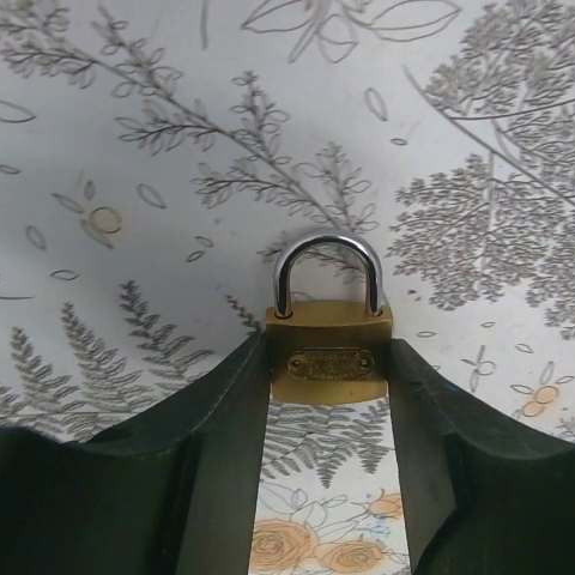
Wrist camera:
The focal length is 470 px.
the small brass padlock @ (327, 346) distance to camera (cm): 14
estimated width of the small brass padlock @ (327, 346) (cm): 4
